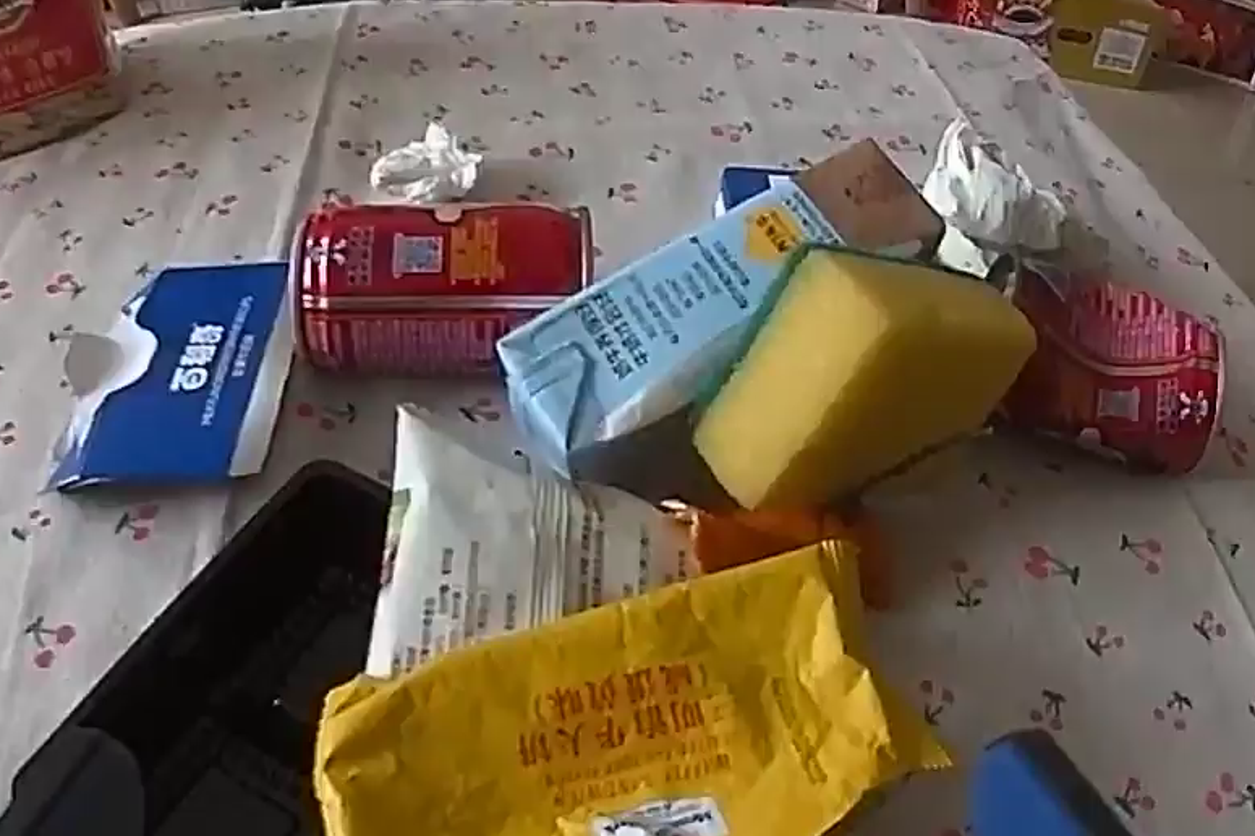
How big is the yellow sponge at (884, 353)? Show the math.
Physical span ≈ 6.9 cm
Endpoints: (790, 508), (937, 269)
Apparent span = √((937 - 790)² + (508 - 269)²) = 281 px
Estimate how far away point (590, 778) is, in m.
0.178
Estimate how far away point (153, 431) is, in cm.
25.9
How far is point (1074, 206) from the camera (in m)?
0.386
